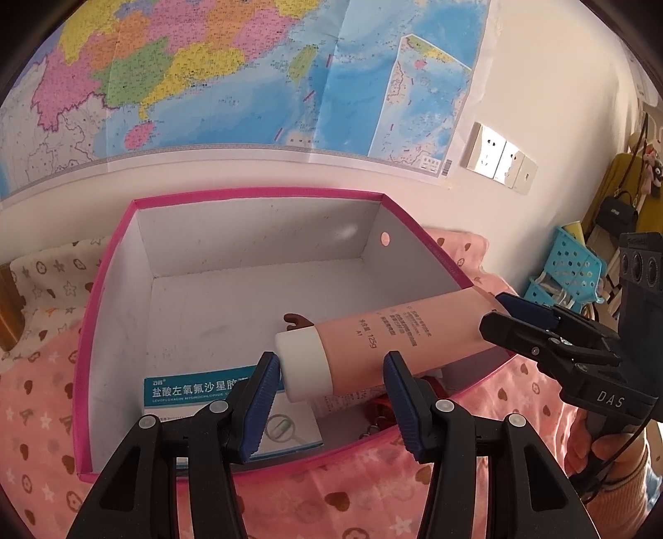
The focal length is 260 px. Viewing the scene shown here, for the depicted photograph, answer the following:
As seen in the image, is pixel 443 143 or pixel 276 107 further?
pixel 443 143

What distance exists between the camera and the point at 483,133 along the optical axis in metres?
0.300

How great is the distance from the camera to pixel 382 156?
0.967 feet

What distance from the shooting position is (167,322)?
0.221 m

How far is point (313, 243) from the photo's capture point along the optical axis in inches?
12.53

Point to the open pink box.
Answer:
(104, 290)

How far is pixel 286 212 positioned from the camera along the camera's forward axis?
0.888ft

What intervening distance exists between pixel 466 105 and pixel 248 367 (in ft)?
1.393

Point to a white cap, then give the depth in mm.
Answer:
[304,364], 116 mm

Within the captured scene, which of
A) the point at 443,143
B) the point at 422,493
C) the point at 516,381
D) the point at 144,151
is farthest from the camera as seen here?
the point at 443,143

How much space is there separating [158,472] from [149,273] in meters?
0.263

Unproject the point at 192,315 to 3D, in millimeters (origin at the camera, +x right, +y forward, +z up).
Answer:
(-146, 236, -24)

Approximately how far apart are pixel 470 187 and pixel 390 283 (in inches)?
9.89

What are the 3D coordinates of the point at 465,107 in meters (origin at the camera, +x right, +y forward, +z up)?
(0.196, 0.264, 0.272)

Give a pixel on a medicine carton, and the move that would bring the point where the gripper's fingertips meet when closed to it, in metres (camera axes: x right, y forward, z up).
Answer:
(195, 394), offset (-0.090, 0.010, -0.033)

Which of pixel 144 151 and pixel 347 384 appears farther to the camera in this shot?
pixel 144 151

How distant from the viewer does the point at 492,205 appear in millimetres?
423

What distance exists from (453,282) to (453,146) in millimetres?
239

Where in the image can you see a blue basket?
[572,265]

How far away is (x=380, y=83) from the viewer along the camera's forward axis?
22.1 centimetres

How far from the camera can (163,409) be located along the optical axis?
127 millimetres
